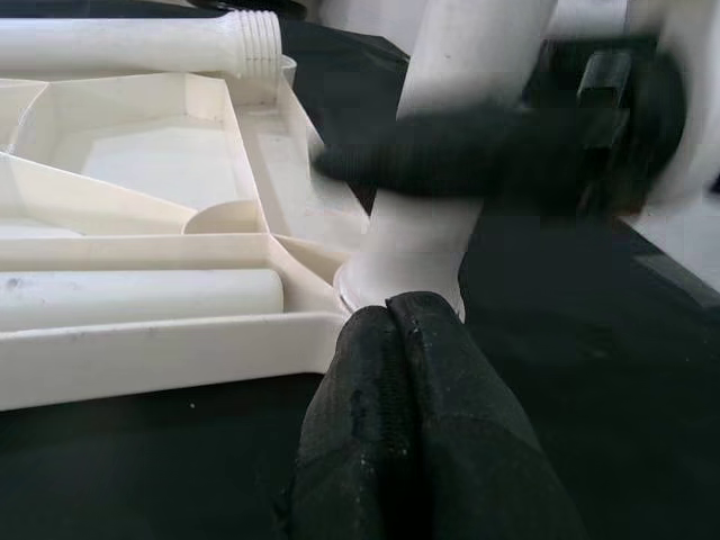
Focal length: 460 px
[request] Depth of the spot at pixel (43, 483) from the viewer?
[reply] approx. 13.5 centimeters
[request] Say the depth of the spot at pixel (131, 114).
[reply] approx. 30.6 centimeters
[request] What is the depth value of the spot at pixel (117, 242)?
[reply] approx. 16.2 centimeters
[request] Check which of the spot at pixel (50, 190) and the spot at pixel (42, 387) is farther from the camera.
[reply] the spot at pixel (50, 190)
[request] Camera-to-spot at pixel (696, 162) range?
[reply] approx. 11.0 centimeters
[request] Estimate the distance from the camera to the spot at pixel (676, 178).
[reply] approx. 11.4 centimeters
